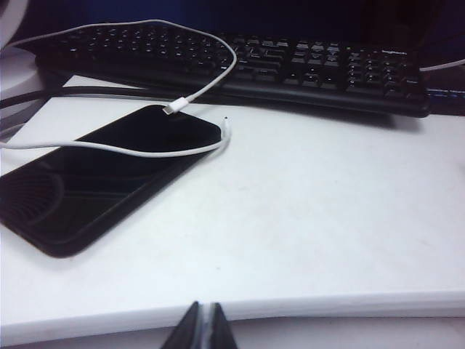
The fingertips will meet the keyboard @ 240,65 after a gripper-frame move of one centimetre to the right, one centimetre up and thirty-two centimetres forward.
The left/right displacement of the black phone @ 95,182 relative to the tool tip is nine centimetres to the left.
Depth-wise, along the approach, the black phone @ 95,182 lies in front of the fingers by twelve centimetres.
